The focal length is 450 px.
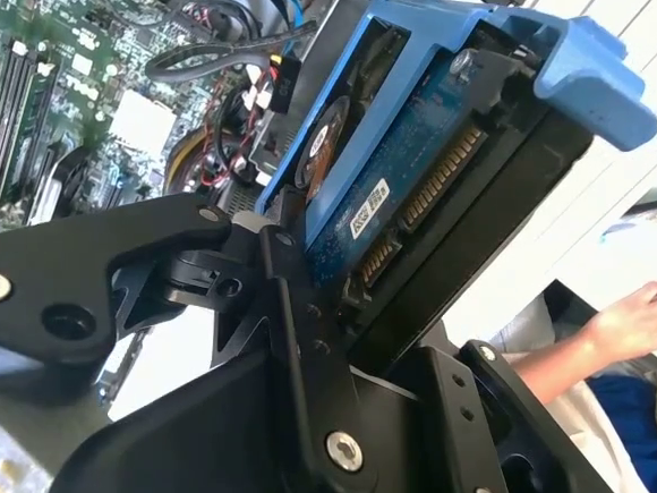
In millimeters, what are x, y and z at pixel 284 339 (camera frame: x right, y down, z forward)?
(-8, 17, 81)

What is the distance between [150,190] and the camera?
1.352 ft

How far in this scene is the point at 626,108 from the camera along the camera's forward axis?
0.08 m

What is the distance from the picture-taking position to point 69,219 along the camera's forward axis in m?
0.08

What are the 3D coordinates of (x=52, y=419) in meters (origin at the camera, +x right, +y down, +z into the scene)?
(-0.039, 0.024, 0.061)

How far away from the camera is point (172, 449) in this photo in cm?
6.0

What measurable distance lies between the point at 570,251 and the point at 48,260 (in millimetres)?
505

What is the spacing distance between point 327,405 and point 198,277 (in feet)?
0.15

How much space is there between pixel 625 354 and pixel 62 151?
2.386ft

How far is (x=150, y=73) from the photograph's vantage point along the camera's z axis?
0.20 metres

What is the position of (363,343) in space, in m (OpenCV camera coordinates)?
(0.008, 0.023, 0.107)

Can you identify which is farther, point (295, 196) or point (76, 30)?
point (76, 30)

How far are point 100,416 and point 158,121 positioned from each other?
35.7 centimetres

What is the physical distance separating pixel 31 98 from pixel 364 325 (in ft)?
1.22

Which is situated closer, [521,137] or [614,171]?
[521,137]

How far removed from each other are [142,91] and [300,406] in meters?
0.37

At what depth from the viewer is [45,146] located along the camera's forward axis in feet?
1.27

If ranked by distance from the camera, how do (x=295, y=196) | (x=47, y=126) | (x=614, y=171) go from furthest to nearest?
(x=614, y=171) → (x=47, y=126) → (x=295, y=196)

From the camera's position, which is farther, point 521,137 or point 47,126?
point 47,126

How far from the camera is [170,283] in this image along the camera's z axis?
0.329 ft

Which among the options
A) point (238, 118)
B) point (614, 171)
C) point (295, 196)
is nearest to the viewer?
point (295, 196)

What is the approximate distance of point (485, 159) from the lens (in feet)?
0.29

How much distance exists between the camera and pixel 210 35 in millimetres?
349
